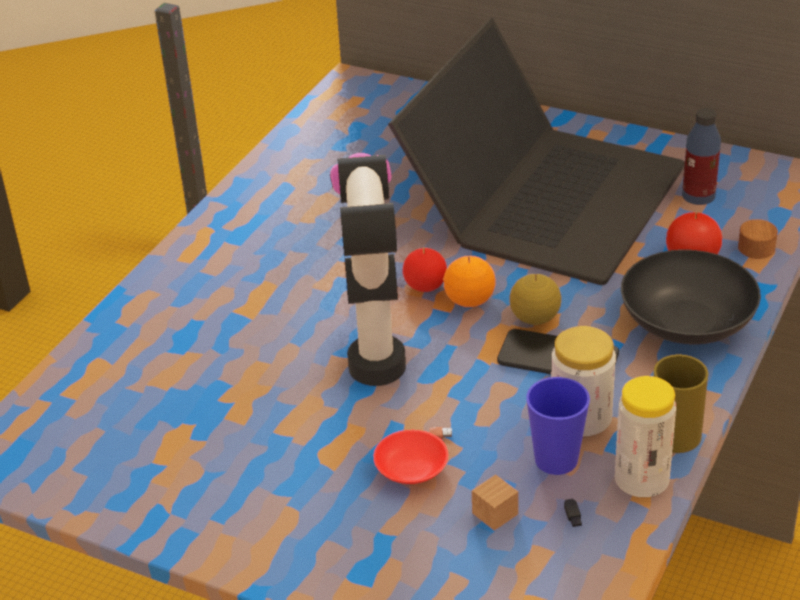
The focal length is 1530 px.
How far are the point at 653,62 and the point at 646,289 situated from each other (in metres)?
0.501

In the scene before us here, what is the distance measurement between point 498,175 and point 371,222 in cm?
60.0

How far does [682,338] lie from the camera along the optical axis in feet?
6.804

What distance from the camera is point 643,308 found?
217.7cm

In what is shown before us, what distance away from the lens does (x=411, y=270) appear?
221.4 centimetres

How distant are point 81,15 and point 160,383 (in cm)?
290.9

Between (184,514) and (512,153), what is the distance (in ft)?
2.844

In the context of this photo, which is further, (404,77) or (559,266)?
(404,77)

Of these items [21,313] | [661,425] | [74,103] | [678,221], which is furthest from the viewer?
[74,103]

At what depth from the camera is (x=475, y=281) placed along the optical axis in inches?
85.42

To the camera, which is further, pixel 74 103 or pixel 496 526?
pixel 74 103

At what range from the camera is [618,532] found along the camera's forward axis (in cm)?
186.0

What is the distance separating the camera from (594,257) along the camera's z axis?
2275mm

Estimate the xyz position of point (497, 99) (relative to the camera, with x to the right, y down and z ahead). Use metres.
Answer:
(0.156, -0.322, 2.455)

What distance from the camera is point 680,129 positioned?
2.577m

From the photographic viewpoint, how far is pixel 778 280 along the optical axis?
87.86 inches

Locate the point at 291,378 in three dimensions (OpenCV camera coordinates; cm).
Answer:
(-15.0, 10.8, 211.0)
